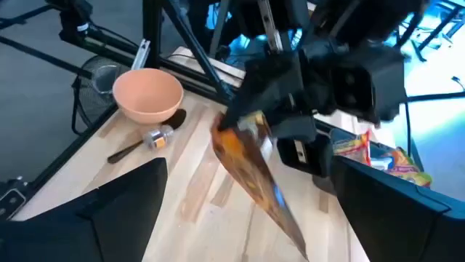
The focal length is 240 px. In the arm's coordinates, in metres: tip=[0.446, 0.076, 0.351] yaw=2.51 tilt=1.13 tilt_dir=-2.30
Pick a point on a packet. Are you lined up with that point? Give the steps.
Packet: pixel (253, 171)
Spot straight below the gripper: below the picture
Error right in the picture ≈ 0.012 m
Error up in the picture ≈ 0.025 m
Picture right, in the arm's axes = (cos(yaw), sin(yaw)) = (cos(2.51), sin(2.51)) = (-0.807, 0.590)
Picture up, in the arm's axes = (-sin(yaw), cos(yaw)) = (-0.590, -0.807)
Move = error right × picture right + error up × picture up = 0.012 × (-0.807, 0.590) + 0.025 × (-0.590, -0.807) = (-0.024, -0.013) m
New position = tip + move = (0.446, 0.076) + (-0.024, -0.013) = (0.422, 0.063) m
Length of the move = √((-0.024)² + (-0.013)²) = 0.027 m
Lined up (within 0.02 m)? 0.027 ≥ 0.02, so no
